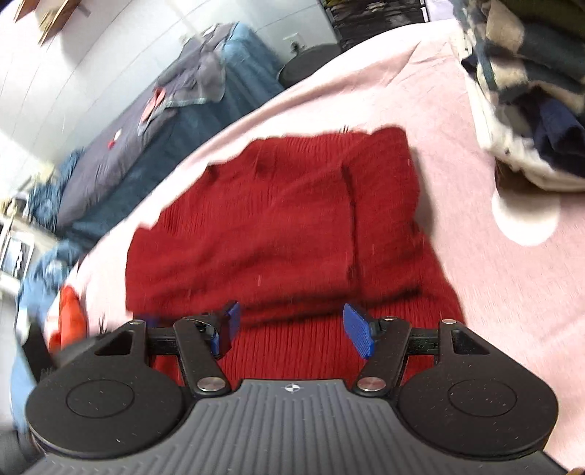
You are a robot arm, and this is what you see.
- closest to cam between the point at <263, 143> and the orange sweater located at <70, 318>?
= point at <263, 143>
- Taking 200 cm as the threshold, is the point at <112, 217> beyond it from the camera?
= nope
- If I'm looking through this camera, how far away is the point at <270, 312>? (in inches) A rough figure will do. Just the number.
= 10
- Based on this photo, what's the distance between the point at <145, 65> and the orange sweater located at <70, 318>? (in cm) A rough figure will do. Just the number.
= 138
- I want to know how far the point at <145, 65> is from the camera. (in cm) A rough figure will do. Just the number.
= 113
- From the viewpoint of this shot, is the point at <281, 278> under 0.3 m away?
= yep
